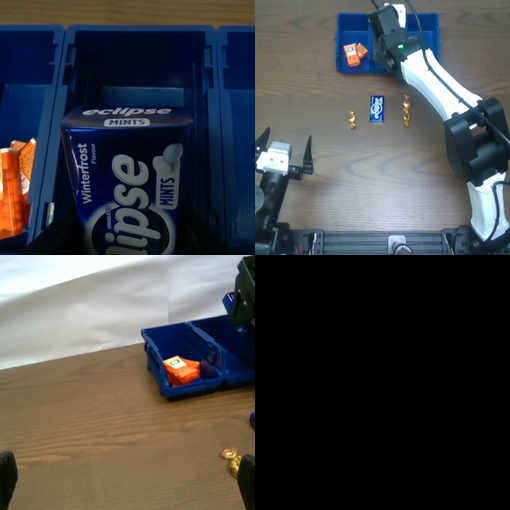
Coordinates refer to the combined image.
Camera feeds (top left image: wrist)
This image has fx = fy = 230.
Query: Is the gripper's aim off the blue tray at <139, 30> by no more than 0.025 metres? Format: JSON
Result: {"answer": false}
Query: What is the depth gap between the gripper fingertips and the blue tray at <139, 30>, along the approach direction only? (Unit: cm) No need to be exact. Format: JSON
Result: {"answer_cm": 9}
